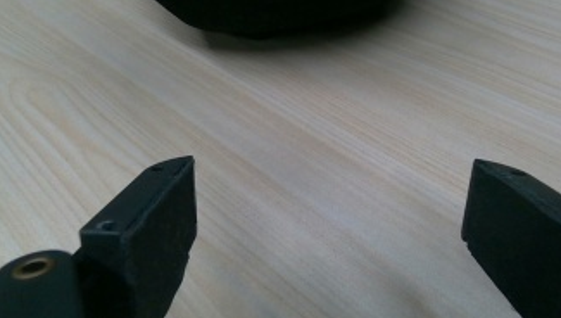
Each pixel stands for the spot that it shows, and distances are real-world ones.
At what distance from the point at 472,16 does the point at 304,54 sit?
10.1 cm

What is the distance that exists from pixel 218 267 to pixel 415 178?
0.080 metres

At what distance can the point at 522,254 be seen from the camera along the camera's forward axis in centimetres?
7.5

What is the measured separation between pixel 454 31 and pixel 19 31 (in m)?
0.247

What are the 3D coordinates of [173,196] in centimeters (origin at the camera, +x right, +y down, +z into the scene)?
(-2.3, 0.8, 8.2)

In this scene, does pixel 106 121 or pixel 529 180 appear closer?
pixel 529 180

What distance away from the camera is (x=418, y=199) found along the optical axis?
138 mm

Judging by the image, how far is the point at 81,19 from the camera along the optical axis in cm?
22.4

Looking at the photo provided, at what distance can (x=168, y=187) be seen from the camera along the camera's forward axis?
0.264 feet

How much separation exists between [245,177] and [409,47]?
11.3cm

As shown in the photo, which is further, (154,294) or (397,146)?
(397,146)

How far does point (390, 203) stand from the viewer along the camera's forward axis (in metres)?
0.138

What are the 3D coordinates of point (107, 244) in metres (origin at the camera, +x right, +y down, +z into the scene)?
(-0.028, 0.014, 0.063)

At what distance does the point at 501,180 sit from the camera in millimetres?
81

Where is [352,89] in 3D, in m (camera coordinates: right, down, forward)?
(0.034, -0.033, 0.176)

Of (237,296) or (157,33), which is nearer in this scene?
(237,296)

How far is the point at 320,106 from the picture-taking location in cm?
17.0

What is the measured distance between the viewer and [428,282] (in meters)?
0.119

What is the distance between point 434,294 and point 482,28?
0.154m

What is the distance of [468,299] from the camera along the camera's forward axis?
11.5 centimetres

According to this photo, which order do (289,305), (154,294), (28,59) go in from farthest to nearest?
(28,59), (289,305), (154,294)

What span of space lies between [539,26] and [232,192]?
0.190 m

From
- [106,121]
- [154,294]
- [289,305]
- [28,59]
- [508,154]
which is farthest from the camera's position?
[28,59]
